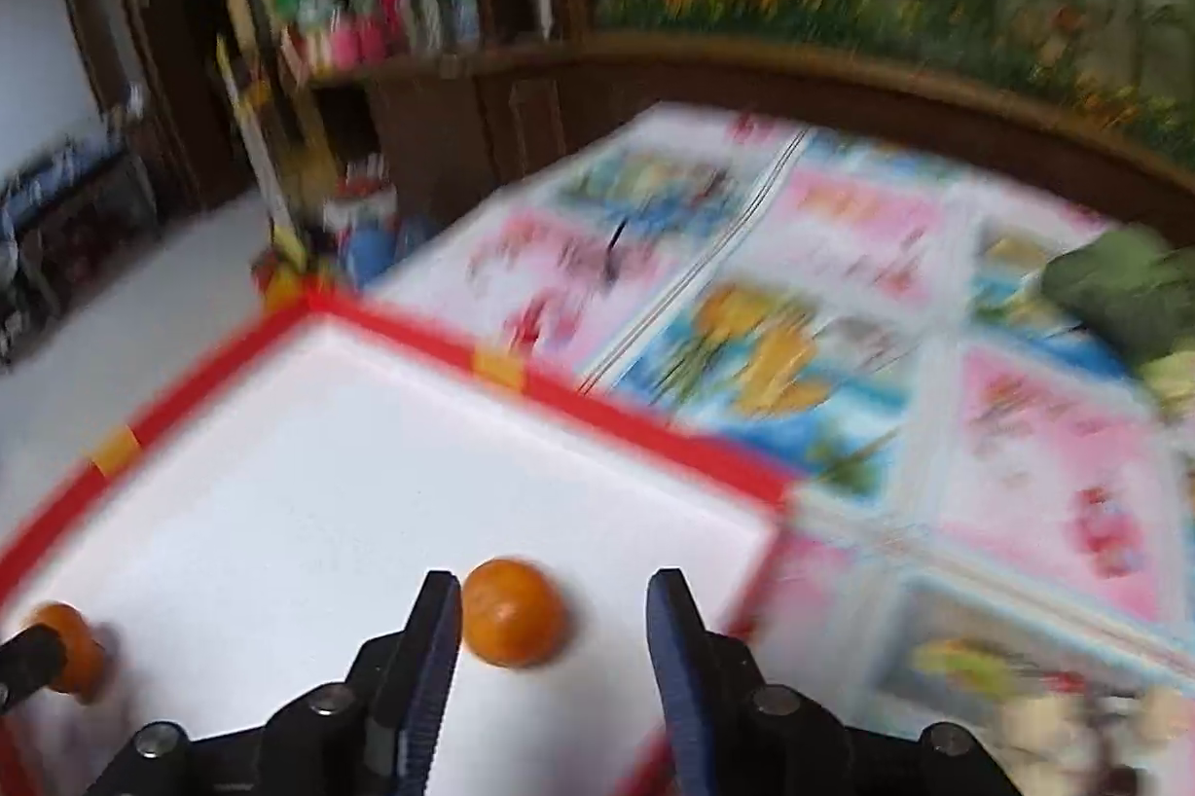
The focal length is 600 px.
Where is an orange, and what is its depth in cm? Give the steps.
Location: (516, 615)
Edges: (514, 559), (514, 666)
Size in the image = 666 - 559 = 107 px
Actual size ≈ 3.1 cm
Depth = focal length × actual size / size in the image = 600 × 3.1 / 107 = 17.4 cm
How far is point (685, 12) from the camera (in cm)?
98.3
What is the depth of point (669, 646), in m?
0.096
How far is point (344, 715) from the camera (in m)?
0.073
